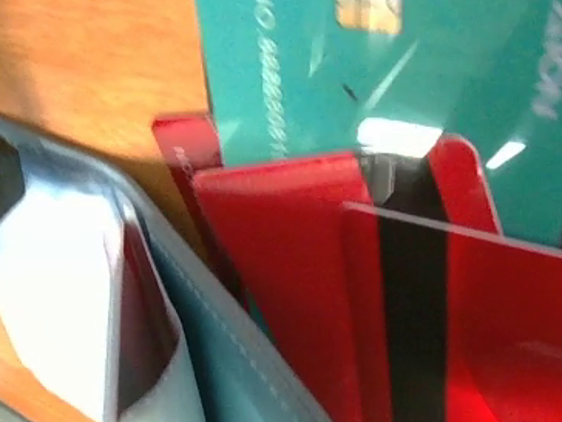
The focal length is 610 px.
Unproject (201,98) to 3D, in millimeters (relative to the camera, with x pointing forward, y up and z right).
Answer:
(104, 19, -13)

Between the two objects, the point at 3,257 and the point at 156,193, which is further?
the point at 3,257

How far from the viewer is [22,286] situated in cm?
18.8

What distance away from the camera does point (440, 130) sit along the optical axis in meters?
0.076

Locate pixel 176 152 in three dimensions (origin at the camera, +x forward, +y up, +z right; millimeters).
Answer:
(116, 11, -20)

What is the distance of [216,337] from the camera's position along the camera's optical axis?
11.0 centimetres

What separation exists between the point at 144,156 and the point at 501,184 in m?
0.074

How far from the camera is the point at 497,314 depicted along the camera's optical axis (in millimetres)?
86

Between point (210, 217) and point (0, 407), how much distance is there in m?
0.338

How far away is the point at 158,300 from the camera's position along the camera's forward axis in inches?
4.74

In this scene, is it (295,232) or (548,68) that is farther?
(295,232)

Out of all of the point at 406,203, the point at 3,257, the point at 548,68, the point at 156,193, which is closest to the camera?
the point at 548,68

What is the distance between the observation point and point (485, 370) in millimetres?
93

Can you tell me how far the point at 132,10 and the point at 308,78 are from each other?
3.6 centimetres

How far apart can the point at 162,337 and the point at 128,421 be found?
20 mm

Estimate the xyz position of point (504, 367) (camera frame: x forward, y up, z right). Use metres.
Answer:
(0.090, -0.024, 0.034)

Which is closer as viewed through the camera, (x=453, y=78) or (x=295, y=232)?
(x=453, y=78)

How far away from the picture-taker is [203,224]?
0.124 meters

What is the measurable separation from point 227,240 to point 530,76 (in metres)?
0.064

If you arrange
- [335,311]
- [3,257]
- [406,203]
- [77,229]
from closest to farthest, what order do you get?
[406,203]
[335,311]
[77,229]
[3,257]

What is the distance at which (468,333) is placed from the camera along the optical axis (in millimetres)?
91

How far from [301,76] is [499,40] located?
2.7 centimetres

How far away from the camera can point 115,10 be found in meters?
0.104
